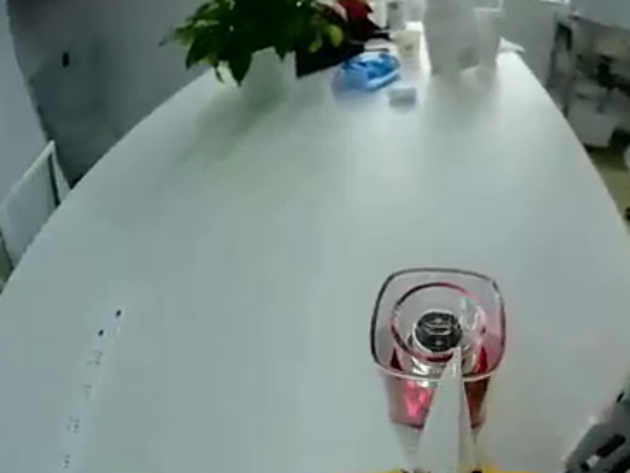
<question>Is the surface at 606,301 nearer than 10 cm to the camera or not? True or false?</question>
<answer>False.</answer>
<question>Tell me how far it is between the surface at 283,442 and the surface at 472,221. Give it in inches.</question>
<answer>Roughly 11.0 in.</answer>
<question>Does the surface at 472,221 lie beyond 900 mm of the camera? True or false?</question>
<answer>False.</answer>
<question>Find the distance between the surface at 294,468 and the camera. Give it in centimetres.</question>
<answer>Roughly 22.0 cm.</answer>
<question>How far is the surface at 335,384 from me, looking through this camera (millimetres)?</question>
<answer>Roughly 261 mm.</answer>
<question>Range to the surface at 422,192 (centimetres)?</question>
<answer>Roughly 40.9 cm.</answer>
